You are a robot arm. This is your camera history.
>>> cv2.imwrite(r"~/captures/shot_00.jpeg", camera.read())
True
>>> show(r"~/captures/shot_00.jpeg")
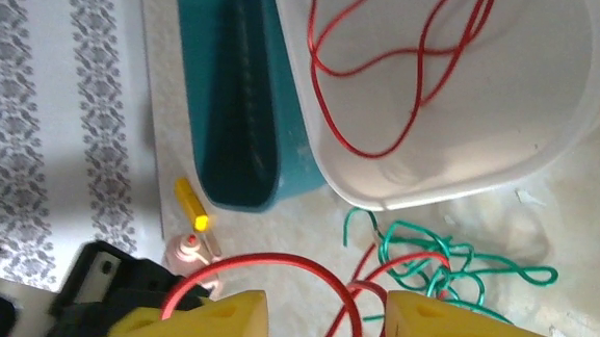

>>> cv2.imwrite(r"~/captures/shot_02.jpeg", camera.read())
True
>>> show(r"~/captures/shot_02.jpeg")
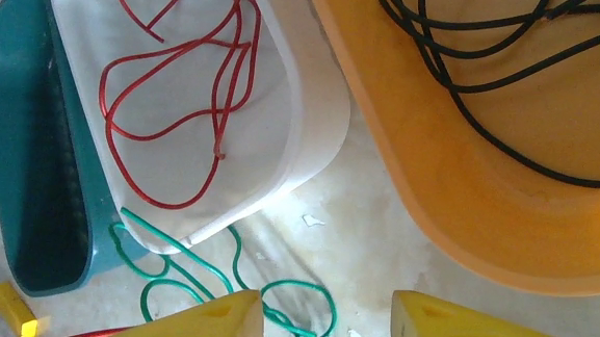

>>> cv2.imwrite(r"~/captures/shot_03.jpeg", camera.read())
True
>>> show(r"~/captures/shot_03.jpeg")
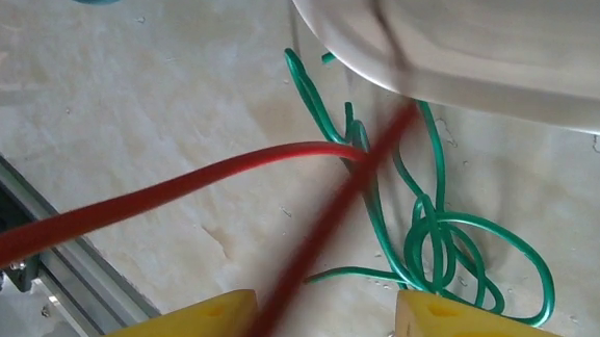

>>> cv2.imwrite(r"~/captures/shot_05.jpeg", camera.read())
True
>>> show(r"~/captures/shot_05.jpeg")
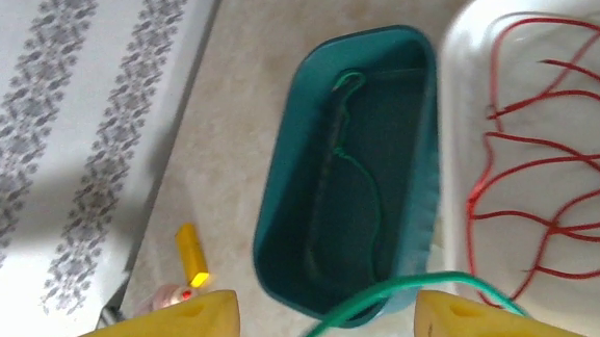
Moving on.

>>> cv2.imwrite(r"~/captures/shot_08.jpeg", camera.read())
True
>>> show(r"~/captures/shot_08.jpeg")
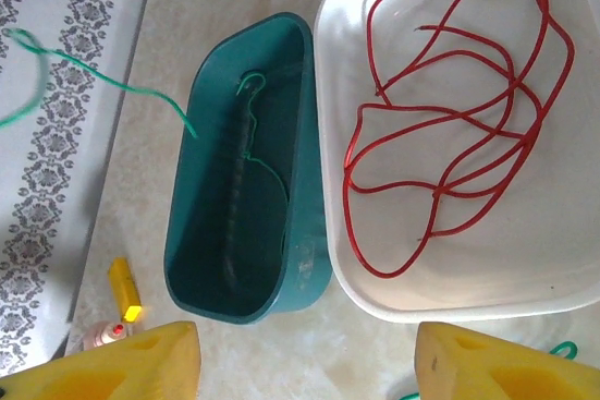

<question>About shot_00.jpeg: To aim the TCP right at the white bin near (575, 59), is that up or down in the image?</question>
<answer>Up.</answer>
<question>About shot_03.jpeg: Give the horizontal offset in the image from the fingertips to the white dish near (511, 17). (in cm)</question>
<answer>Right: 6.0 cm.</answer>
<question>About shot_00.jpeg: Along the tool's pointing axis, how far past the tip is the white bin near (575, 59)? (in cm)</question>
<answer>About 11.6 cm.</answer>
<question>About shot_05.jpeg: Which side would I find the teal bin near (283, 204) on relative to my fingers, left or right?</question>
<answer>Left.</answer>
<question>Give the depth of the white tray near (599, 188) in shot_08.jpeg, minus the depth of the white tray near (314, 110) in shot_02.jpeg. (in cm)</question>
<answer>4.1 cm.</answer>
